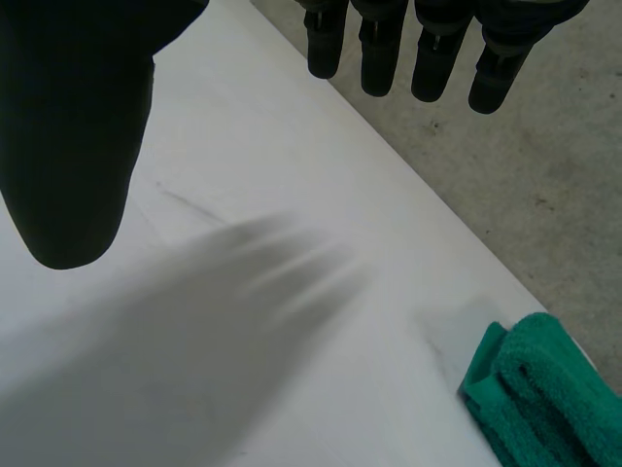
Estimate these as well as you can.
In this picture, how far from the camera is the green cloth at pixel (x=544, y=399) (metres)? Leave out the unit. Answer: 0.248
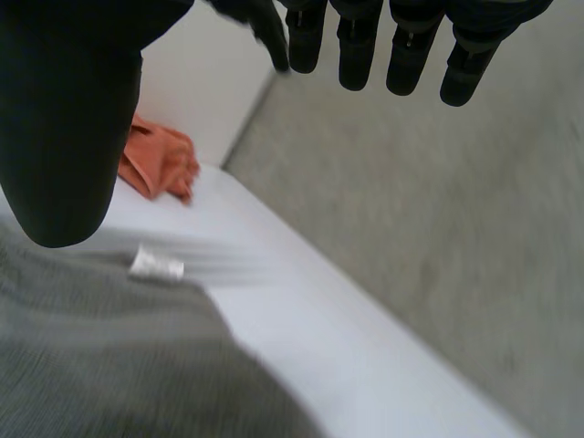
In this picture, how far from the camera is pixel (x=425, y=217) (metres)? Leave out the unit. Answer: 0.674
